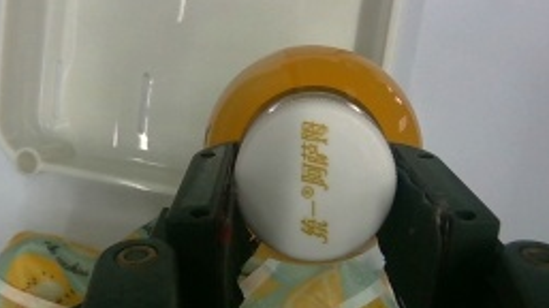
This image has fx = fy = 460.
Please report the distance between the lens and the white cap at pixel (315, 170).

9.0 centimeters

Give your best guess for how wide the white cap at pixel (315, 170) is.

3.1 centimeters

